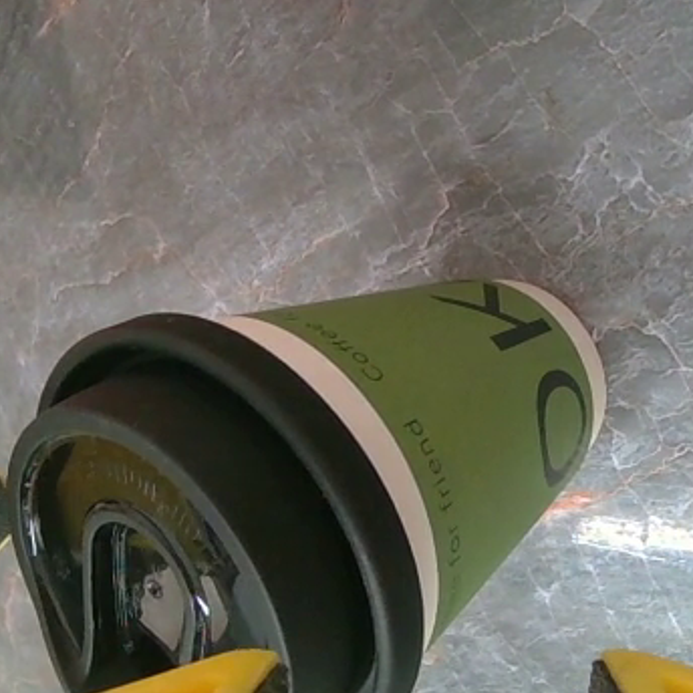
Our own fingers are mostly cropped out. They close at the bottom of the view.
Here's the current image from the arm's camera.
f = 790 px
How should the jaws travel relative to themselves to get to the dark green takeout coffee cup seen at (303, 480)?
The move is 2 cm to the left, 1 cm up and 3 cm forward.
